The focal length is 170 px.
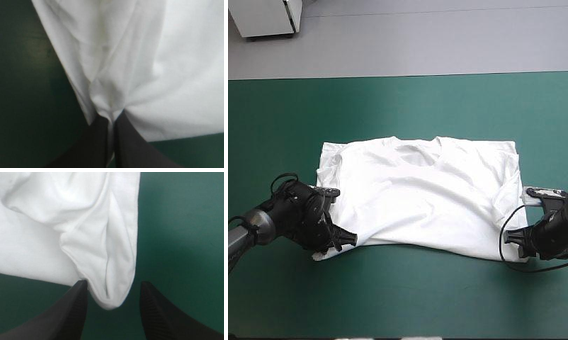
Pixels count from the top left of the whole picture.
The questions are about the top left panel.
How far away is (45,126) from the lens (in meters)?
0.119

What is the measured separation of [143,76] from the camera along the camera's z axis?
110 mm

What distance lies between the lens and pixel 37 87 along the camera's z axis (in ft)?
0.358

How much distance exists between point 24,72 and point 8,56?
1.3 cm

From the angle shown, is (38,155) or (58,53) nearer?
(58,53)

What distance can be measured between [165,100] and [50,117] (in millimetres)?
78

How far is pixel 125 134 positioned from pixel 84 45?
5.7 cm

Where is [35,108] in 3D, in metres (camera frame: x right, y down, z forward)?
(-0.049, 0.022, 0.114)

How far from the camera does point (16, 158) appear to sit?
0.429 feet

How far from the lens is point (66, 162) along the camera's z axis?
0.200ft

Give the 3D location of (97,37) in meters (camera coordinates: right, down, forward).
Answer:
(-0.008, -0.023, 0.105)

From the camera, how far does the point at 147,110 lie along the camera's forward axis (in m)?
0.115

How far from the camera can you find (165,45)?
0.109 meters

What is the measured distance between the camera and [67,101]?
0.113 m

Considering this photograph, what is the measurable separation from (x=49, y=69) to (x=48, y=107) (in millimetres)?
26
